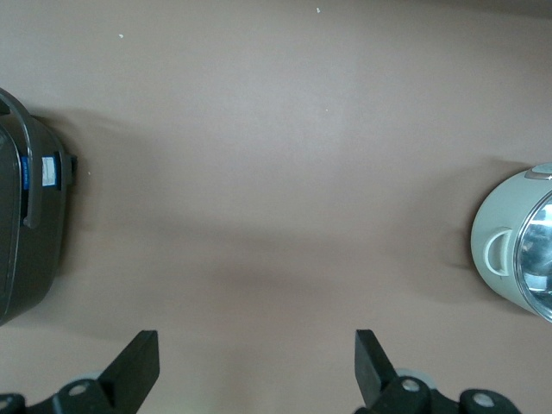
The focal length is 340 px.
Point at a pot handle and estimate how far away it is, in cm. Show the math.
Position in the image: (501, 236)
Endpoints: (495, 274), (498, 228)
Size in pixels = √((498 - 495)² + (274 - 228)²) = 46 px
True size ≈ 7.2 cm
Depth = focal length · true size / size in pixels = 340 · 7.2 / 46 = 53.2 cm
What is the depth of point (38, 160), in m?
0.479
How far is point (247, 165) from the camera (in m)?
0.597
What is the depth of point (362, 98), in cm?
57.9
